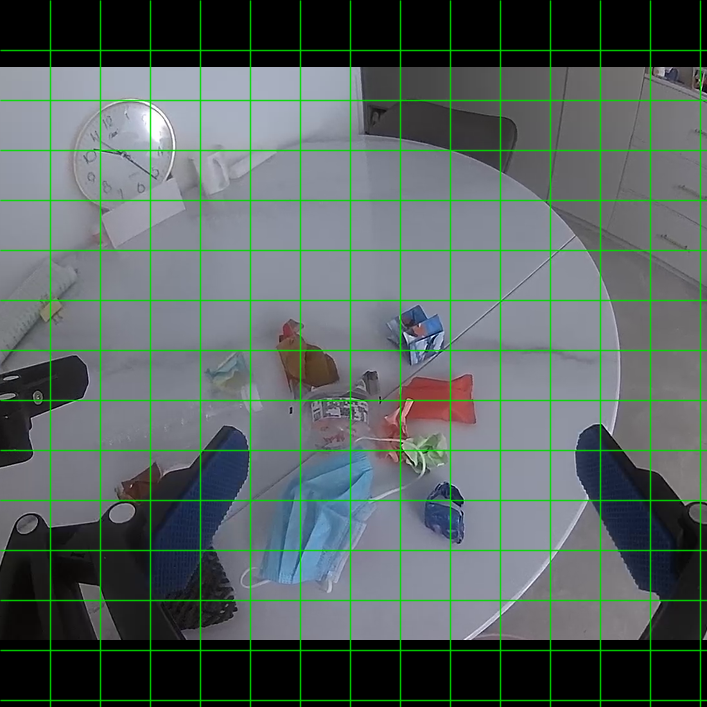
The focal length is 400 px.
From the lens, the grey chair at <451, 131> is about 0.870 m away.
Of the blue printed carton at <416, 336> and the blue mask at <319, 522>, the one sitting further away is the blue printed carton.
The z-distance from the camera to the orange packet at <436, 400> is 0.401 m.
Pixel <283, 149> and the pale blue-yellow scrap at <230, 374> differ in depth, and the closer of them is the pale blue-yellow scrap at <230, 374>.
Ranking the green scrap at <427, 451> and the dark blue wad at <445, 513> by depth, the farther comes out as the green scrap.
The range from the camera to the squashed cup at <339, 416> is 0.367 m.
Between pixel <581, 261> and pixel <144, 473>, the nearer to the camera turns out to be pixel <144, 473>.
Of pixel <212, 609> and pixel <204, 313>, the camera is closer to pixel <212, 609>.
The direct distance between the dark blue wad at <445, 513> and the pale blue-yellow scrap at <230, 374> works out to 0.287 m.
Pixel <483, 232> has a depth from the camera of 0.621 m.
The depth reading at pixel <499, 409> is 0.405 m.
